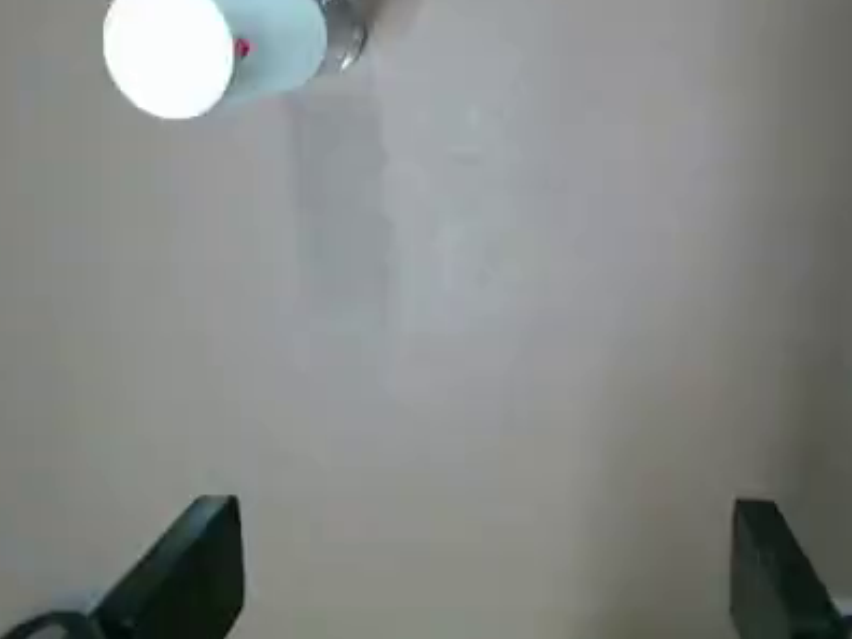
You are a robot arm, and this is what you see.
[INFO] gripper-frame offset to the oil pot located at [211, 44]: 13.2 centimeters to the left, 10.8 centimeters up, 20.7 centimeters forward
